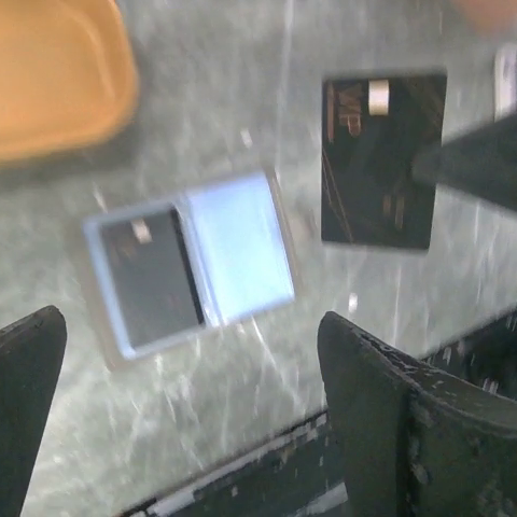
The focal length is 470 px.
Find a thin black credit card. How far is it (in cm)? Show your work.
Pixel: (382, 119)
Opposite edges: (379, 244), (385, 76)
Apparent size = √((385 − 379)² + (244 − 76)²) = 168 px
Real size ≈ 7.8 cm
Distance from the camera = focal length × real size ÷ apparent size = 470 × 7.8 ÷ 168 = 21.8 cm
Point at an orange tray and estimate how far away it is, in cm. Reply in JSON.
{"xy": [30, 58], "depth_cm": 28.7}
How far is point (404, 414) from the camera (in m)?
0.082
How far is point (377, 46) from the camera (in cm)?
39.0
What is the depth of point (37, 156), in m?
0.294
